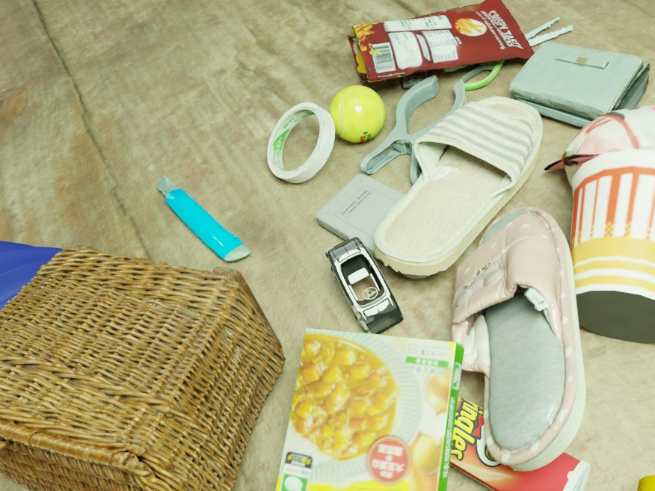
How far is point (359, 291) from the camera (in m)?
0.618
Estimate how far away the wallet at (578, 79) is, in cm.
76.7
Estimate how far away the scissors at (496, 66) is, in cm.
85.0
